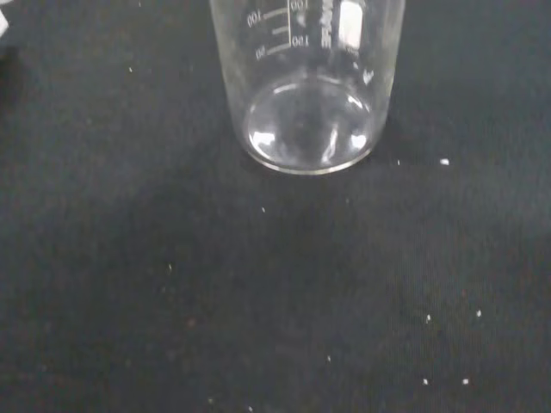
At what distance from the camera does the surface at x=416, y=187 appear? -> 7.9 in
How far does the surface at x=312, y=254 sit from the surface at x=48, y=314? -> 3.6 in
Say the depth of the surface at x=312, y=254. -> 7.3 in
